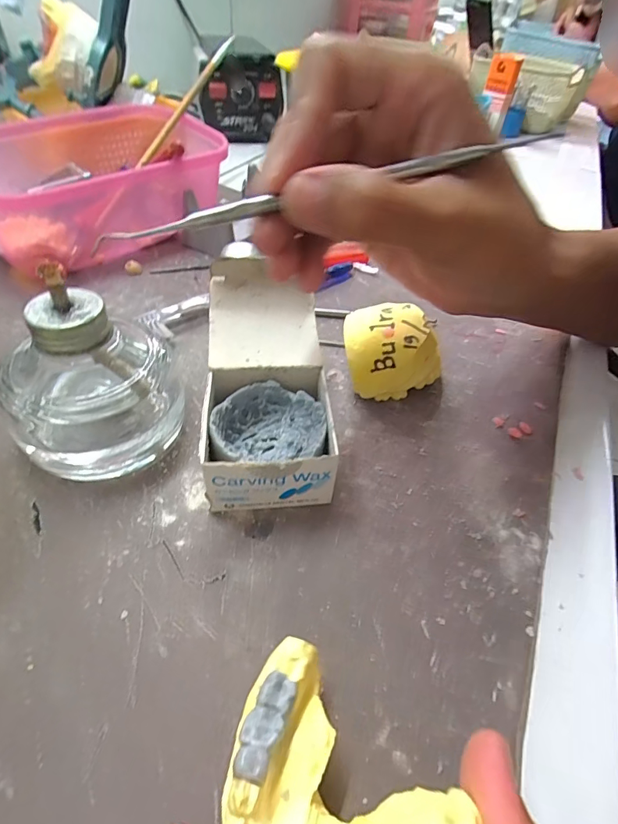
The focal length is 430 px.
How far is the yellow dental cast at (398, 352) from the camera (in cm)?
24.1
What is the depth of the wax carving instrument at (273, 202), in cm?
14.2
